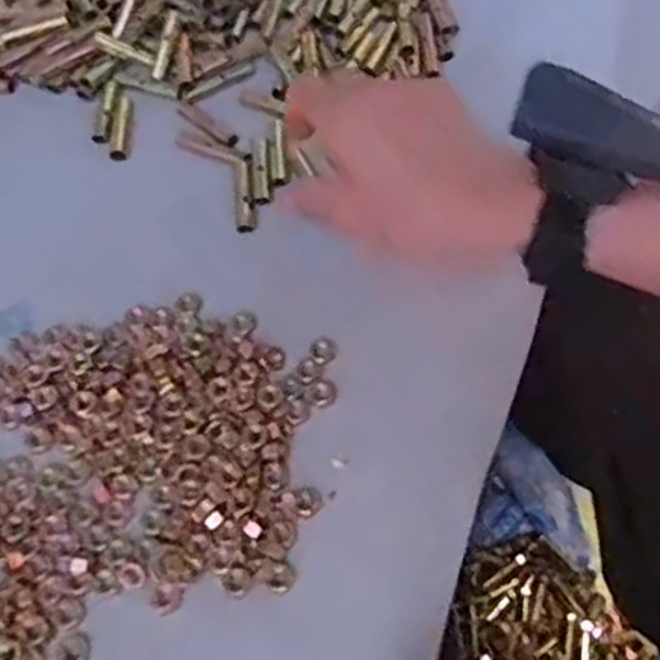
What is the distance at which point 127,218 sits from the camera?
51.1cm

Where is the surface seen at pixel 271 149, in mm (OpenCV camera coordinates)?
(-34, -107, 515)

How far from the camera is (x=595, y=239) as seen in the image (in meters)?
0.36

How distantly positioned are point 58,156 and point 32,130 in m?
0.03

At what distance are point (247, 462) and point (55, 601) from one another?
0.330 feet

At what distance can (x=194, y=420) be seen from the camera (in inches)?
17.50

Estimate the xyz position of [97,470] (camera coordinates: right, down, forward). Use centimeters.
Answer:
(-10.9, 6.5, 44.3)

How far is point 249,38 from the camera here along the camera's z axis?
559mm

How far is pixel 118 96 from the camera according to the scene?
546 mm

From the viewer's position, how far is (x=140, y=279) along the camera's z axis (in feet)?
1.61

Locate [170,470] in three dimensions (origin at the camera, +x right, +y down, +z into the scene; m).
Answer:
(-0.074, 0.065, 0.437)

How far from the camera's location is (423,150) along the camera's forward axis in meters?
0.39

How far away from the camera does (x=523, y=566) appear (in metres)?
0.86

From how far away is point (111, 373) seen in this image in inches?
18.23

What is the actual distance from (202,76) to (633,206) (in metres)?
0.31

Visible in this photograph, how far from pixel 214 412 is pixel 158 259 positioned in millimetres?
102

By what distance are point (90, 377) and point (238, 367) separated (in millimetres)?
76
